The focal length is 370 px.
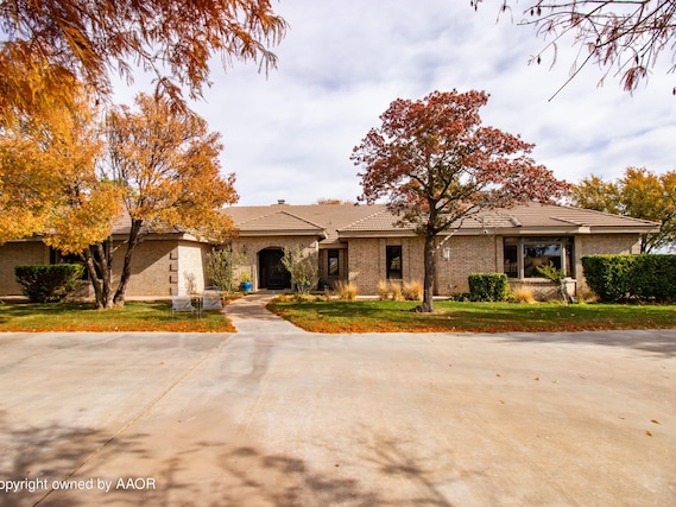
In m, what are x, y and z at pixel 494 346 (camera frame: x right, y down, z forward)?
(3.10, 1.84, 7.50)

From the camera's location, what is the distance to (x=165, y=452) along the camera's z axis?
3185mm

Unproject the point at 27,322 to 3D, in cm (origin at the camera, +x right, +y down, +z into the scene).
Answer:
(-849, 189, 981)

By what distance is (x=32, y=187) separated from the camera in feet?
31.1

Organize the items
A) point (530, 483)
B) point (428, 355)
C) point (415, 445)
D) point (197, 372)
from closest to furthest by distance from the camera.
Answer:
point (530, 483), point (415, 445), point (197, 372), point (428, 355)

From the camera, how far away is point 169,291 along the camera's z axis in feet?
55.8

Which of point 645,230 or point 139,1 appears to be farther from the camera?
point 645,230

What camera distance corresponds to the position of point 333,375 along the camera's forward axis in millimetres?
5482

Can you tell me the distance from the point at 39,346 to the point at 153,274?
10281 mm

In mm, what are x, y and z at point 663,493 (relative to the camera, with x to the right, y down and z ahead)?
(2358, 1742, 2790)

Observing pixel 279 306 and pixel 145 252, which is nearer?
pixel 279 306

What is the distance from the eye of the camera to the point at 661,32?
305 centimetres

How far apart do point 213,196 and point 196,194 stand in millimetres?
551

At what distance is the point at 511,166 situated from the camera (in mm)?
10814

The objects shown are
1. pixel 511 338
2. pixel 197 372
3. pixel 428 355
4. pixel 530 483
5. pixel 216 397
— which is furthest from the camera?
pixel 511 338

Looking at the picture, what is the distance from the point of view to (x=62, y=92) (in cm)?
317

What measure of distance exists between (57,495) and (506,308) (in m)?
13.4

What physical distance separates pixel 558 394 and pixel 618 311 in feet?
30.8

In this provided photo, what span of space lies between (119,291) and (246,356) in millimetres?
9582

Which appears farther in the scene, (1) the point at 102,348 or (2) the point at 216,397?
(1) the point at 102,348

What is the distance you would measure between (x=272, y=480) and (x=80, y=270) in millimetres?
17928

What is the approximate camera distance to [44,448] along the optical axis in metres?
3.23

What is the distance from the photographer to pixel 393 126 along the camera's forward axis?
11.3 m
